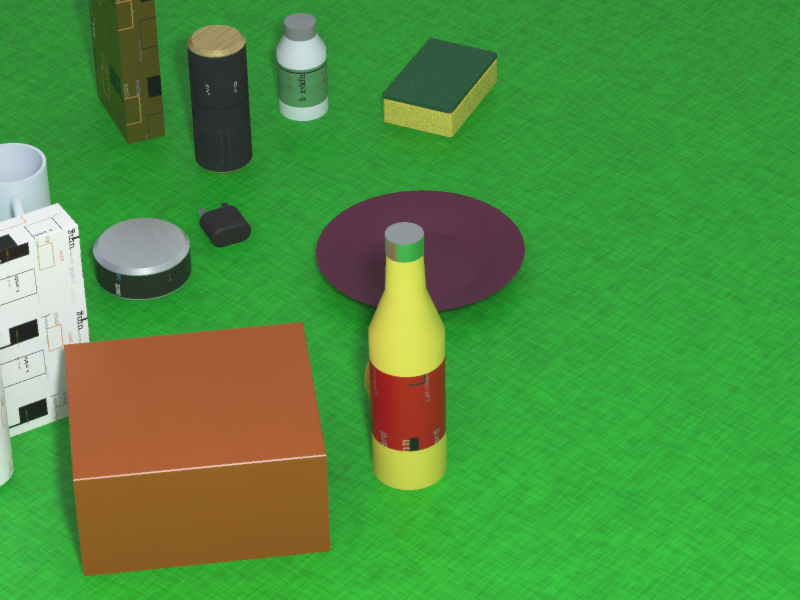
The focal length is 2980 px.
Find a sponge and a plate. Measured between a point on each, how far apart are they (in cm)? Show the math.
Sponge: at (440, 87), depth ≈ 281.8 cm
Plate: at (454, 246), depth ≈ 266.0 cm
Offset across the image ≈ 15.3 cm
Depth offset = 281.8 − 266.0 = 15.8 cm
Total distance = √(offset across the image² + depth offset²) = √(15.3² + 15.8²) = 22.0 cm
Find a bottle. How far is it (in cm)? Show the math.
Pixel: (302, 70)
Edge pixels: (299, 13), (304, 120)
Size in the image = √((304 − 299)² + (120 − 13)²) = 107 px
Actual size ≈ 10.3 cm
Distance = focal length × actual size ÷ size in the image = 2980 × 10.3 ÷ 107 = 286.9 cm
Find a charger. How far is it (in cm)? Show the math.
Pixel: (224, 225)
Edge pixels: (203, 230), (244, 219)
Size in the image = √((244 − 203)² + (230 − 219)²) = 42 px
Actual size ≈ 3.8 cm
Distance = focal length × actual size ÷ size in the image = 2980 × 3.8 ÷ 42 = 269.6 cm
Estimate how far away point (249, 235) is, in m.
2.678
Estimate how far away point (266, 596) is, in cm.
229.8
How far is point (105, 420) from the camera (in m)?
2.320
